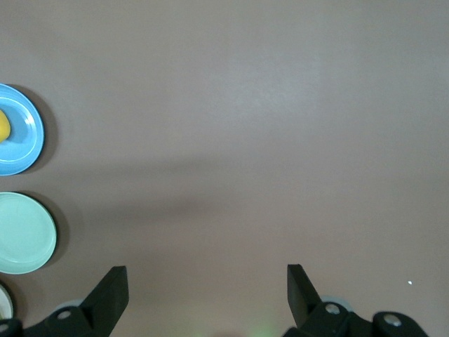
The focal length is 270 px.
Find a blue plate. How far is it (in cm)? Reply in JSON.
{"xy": [21, 149], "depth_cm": 59.6}
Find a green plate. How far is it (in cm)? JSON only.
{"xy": [27, 224], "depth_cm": 62.5}
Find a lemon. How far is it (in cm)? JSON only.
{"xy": [5, 128], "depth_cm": 57.3}
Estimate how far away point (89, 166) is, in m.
0.617
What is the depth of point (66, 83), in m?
0.582
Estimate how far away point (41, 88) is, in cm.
58.4
